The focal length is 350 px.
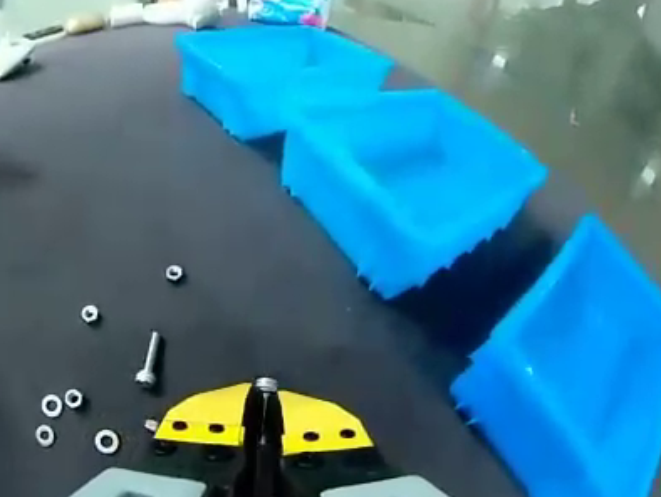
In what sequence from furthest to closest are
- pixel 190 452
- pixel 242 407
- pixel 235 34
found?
pixel 235 34 → pixel 242 407 → pixel 190 452

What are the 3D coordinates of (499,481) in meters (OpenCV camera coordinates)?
(0.084, 0.108, 0.126)

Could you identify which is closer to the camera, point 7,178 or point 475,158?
point 7,178

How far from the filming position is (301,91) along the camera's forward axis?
0.798 feet

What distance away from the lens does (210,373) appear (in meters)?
0.133

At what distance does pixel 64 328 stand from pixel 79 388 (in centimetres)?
3.1

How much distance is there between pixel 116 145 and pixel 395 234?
0.199 metres

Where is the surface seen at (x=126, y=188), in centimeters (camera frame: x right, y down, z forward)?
(-12.3, -3.5, 18.7)

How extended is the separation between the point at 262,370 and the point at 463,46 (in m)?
0.459

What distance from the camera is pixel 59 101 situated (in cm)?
23.4

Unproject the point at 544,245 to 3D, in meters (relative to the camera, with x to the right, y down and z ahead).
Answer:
(0.178, 0.002, 0.254)

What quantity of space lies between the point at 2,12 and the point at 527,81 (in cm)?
185.1

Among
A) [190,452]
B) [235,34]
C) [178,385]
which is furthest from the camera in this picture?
[235,34]

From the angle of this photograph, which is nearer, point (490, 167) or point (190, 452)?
point (190, 452)

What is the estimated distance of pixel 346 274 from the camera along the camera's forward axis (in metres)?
0.187

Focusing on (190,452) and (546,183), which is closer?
(190,452)

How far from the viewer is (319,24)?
0.474 meters

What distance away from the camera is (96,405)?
0.353ft

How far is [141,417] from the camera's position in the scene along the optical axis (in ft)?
0.367

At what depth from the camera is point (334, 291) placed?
6.98 inches

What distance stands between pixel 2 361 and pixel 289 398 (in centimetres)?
12.8

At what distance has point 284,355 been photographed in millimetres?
148

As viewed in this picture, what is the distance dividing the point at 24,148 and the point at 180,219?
157 millimetres
